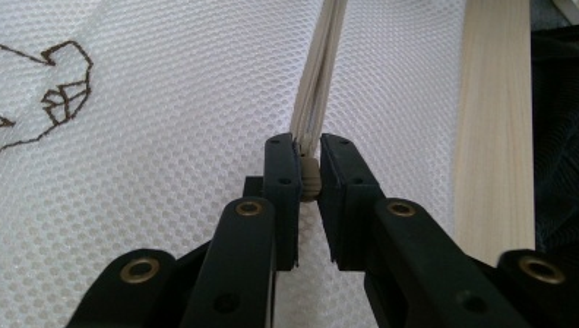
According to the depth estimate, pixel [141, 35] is 0.16 m from the camera.
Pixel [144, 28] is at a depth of 0.16 m.
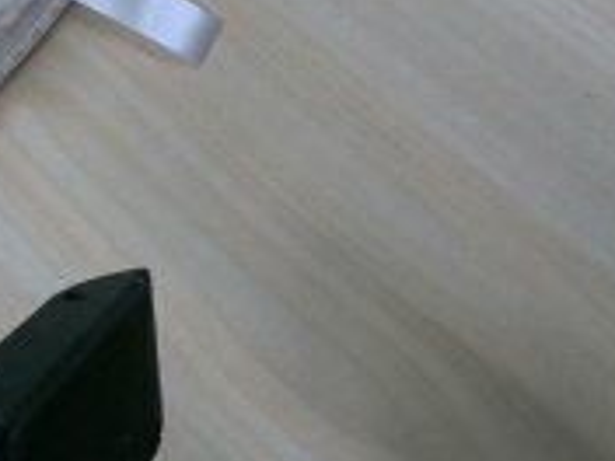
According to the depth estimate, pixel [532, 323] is 0.14 m from the camera.
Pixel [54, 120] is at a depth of 0.17 m.
